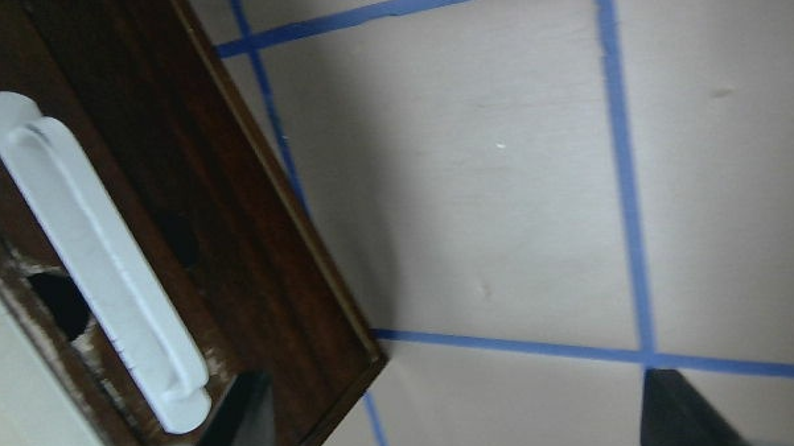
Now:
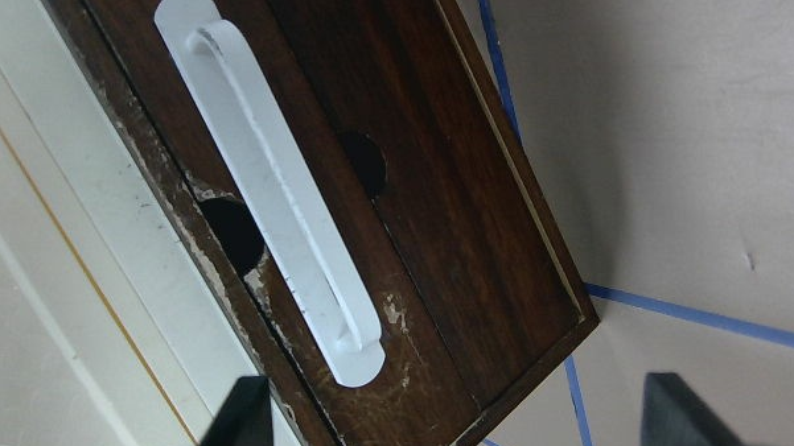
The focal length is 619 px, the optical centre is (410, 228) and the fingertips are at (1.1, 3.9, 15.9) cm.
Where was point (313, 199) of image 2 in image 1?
[141, 265]
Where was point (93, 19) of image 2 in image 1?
out of view
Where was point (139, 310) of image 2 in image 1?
out of view
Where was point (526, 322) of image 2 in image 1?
[329, 365]
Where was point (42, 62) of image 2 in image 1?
out of view
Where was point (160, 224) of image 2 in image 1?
out of view
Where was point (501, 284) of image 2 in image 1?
[305, 334]
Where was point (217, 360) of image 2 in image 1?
[50, 422]
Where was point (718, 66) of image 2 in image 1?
[443, 153]
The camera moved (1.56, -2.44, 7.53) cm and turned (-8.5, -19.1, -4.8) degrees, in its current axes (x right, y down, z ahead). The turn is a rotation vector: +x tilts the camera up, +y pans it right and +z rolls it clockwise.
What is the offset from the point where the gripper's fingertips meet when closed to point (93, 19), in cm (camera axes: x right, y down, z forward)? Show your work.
Match in image 1: out of view, so can't triangulate
Depth by eye ≈ 26.3 cm
Right of the camera ≈ -13.6 cm
Down from the camera ≈ -9.0 cm
Offset = (right, down, depth) - fingertips = (-13.6, -9.0, 26.3) - (1.1, 3.9, 15.9) = (-14.7, -12.9, 10.4) cm
Would closing now pinch that exact spot? no
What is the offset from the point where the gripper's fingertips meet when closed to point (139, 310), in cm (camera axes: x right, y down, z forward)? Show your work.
Match in image 1: out of view, so can't triangulate
Depth by eye ≈ 26.7 cm
Right of the camera = (x - centre x) · depth / focal length = (139 - 410) · 26.7 / 619 = -11.7 cm
Down from the camera = (y - centre y) · depth / focal length = (310 - 228) · 26.7 / 619 = 3.5 cm
Offset = (right, down, depth) - fingertips = (-11.7, 3.5, 26.7) - (1.1, 3.9, 15.9) = (-12.8, -0.4, 10.8) cm
Would closing now pinch that exact spot? no
